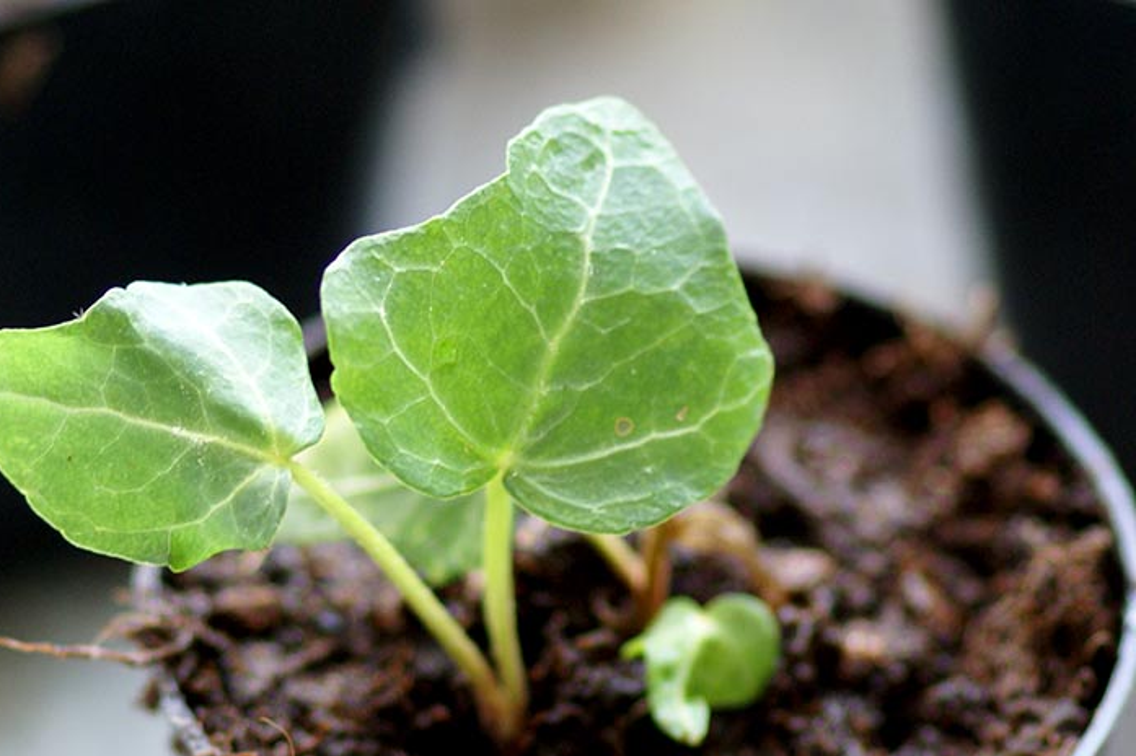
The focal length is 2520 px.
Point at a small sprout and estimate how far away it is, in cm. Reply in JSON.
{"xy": [426, 385], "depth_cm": 19.8}
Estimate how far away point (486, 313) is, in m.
0.199
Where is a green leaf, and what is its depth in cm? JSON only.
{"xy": [556, 333], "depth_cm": 20.1}
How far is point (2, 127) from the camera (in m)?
0.299
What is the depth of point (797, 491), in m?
0.254
